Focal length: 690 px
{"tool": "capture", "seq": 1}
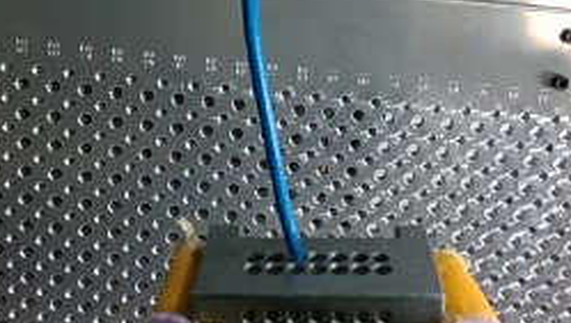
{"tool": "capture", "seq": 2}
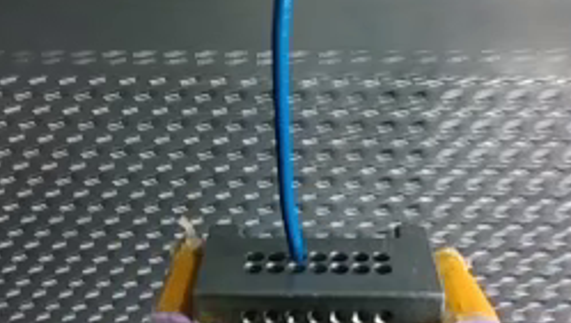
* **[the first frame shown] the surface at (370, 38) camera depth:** 17.3 in
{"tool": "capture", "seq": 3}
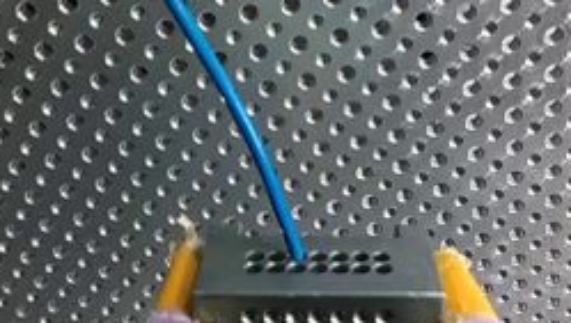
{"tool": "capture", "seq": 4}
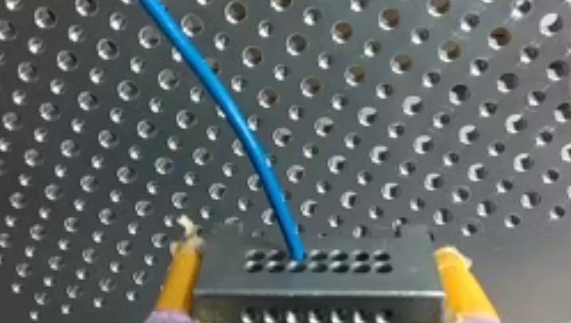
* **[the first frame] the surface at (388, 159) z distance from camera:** 18.3 in
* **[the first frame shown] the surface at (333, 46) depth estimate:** 17.4 in
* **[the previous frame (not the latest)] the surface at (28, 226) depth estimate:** 15.5 in
